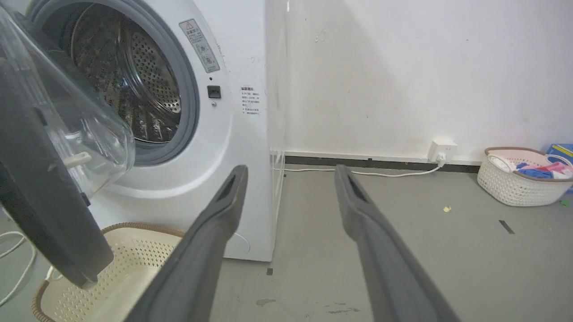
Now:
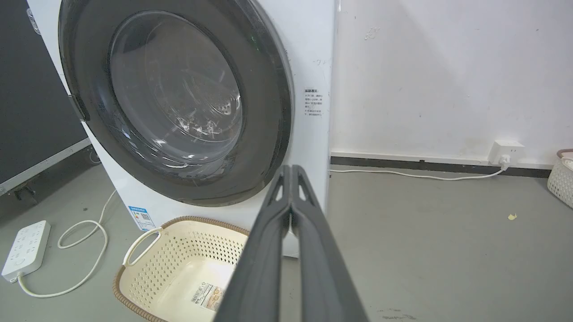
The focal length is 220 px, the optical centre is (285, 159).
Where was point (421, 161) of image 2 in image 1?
[369, 159]
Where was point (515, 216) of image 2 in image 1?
[449, 208]
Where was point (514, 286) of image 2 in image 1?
[447, 272]
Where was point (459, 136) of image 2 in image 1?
[402, 136]
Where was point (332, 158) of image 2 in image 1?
[287, 158]
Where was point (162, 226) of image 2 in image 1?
hidden
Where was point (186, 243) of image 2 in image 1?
[125, 252]
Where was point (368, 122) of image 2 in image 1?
[320, 122]
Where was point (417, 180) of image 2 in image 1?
[366, 178]
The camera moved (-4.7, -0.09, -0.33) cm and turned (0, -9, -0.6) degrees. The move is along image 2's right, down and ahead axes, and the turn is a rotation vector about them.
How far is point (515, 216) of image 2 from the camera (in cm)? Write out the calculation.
Match in image 1: (449, 208)
Lens distortion: too large to triangulate
Depth by eye ≈ 71.4 cm
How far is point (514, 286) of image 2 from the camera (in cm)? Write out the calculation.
Match in image 1: (447, 272)
Lens distortion: too large to triangulate
Depth by eye ≈ 52.5 cm
